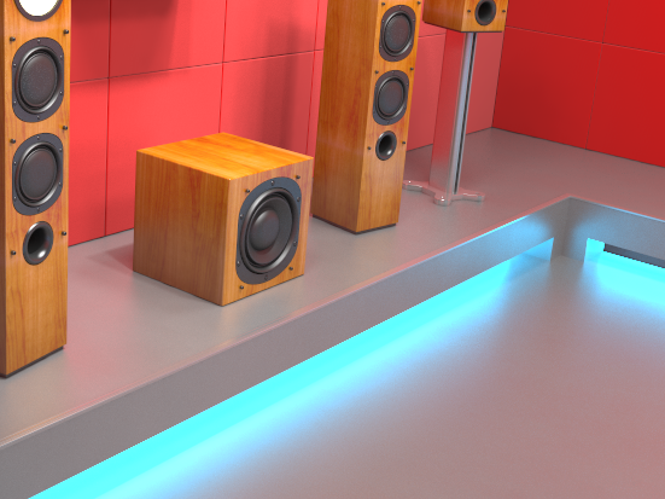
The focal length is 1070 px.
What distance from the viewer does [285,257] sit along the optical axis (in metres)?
3.06

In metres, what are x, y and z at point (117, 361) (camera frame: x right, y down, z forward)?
(-0.51, 0.26, 2.55)

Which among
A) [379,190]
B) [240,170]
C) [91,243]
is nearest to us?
[240,170]

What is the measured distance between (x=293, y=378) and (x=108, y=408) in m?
0.81

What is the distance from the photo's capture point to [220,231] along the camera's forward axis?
2.84m

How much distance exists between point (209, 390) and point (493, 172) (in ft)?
7.06

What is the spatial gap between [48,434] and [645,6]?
343 cm

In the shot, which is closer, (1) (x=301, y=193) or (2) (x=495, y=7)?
(1) (x=301, y=193)

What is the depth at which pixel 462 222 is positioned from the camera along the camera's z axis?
3.77 meters

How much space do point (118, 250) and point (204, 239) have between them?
0.46 m

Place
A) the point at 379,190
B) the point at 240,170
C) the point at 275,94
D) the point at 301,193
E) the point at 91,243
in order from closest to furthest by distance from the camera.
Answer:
the point at 240,170 < the point at 301,193 < the point at 91,243 < the point at 379,190 < the point at 275,94

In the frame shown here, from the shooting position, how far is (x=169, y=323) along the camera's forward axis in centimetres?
277

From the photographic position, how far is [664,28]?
182 inches

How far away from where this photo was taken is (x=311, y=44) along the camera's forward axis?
12.8 feet

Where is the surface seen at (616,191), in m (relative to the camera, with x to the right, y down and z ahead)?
(1.15, -0.24, 4.33)

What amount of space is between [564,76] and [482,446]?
2.62 meters

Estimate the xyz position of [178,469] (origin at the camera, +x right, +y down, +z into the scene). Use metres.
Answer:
(-0.37, 0.52, 2.60)

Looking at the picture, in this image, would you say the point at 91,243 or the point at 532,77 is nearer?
the point at 91,243

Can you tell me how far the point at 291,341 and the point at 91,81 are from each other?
97 cm

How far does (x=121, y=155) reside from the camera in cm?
329

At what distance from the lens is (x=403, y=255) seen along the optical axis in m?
3.40

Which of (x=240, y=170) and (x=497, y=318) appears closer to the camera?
(x=240, y=170)

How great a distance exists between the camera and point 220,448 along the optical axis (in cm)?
270
